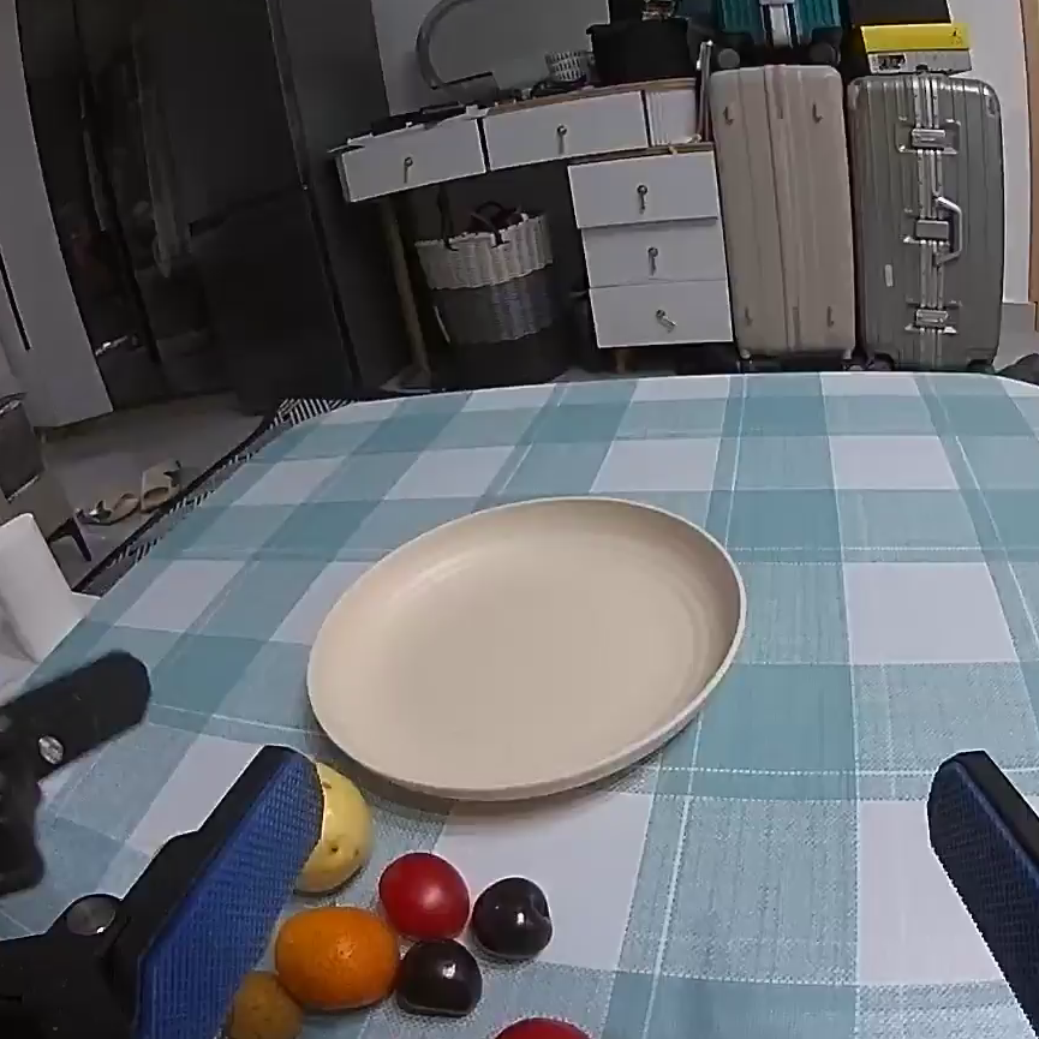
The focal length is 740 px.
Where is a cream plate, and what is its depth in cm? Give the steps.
Pixel: (527, 649)
Opposite edges: (314, 710), (742, 588)
Size in the image = √((742 - 314)² + (710 - 588)²) = 445 px
Real size ≈ 19.3 cm
Depth = focal length · real size / size in the image = 740 · 19.3 / 445 = 32.1 cm
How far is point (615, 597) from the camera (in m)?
0.359
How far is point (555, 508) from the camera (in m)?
0.397
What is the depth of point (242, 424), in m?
2.093
